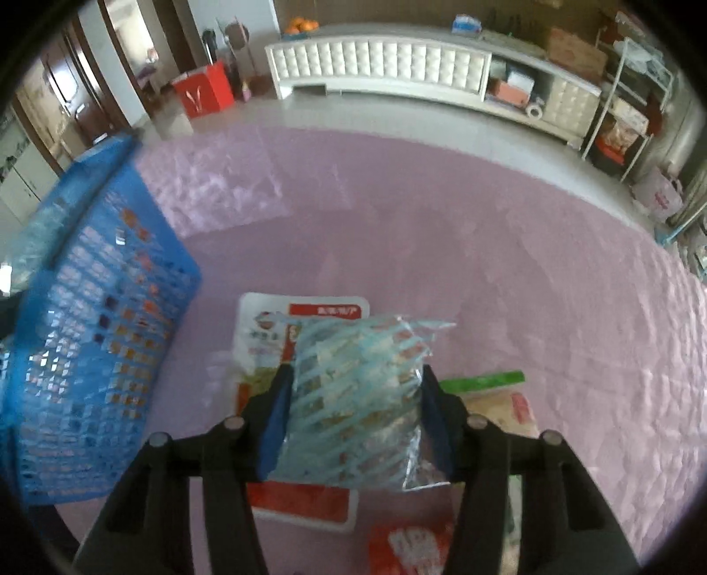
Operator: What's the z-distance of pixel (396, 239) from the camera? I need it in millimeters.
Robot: 194 millimeters
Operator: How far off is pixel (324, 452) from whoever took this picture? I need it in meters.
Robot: 0.088 meters
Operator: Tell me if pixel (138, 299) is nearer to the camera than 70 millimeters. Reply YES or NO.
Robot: NO
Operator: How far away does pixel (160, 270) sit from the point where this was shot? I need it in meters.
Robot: 0.146 meters
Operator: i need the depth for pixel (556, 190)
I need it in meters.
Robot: 0.208 meters
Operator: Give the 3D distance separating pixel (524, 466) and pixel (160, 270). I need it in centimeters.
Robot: 21.2 centimeters
